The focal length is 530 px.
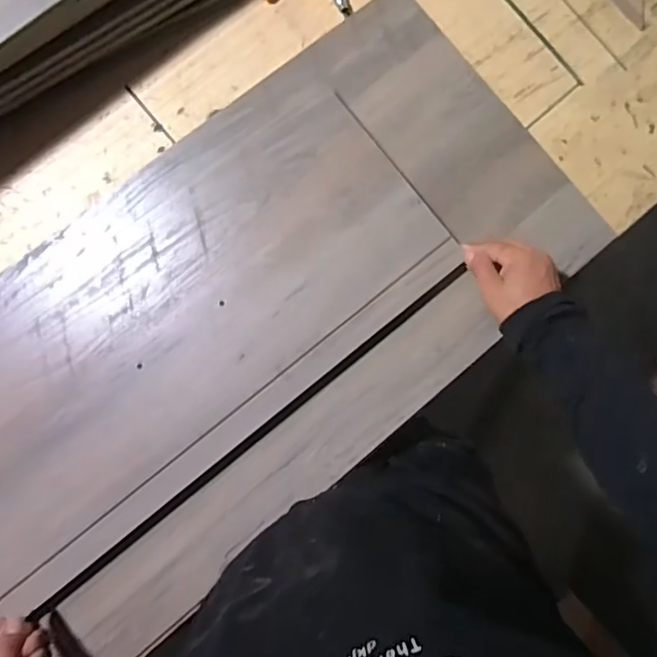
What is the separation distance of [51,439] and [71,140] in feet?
0.979

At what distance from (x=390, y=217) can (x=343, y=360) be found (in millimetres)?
152

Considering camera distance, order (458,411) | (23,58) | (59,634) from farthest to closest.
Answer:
(458,411) → (59,634) → (23,58)

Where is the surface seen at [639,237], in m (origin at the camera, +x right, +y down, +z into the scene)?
(0.709, -0.208, 1.115)

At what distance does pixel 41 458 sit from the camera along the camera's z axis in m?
0.522

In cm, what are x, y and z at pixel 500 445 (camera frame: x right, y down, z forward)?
(42.2, 28.3, 126.7)

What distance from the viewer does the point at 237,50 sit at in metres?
0.557

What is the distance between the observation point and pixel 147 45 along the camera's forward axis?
0.549 m

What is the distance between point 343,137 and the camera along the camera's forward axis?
526 millimetres

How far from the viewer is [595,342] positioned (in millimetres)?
1201

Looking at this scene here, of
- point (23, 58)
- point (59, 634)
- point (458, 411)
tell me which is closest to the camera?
point (23, 58)

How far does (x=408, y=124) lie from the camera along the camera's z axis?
539 mm

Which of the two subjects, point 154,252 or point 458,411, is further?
point 458,411

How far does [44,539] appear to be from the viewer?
1.725ft

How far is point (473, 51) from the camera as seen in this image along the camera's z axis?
1.802 ft

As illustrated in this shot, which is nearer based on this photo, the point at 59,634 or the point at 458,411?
the point at 59,634

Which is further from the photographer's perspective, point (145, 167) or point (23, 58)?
point (145, 167)

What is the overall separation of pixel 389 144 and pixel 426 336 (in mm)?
205

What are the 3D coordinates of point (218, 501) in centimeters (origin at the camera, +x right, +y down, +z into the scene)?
(-10.3, 16.3, 53.5)

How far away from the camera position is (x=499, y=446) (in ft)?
4.155

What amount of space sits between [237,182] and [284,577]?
35.9 cm

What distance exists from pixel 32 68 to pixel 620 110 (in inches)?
23.51

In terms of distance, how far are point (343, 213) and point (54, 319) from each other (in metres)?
0.291
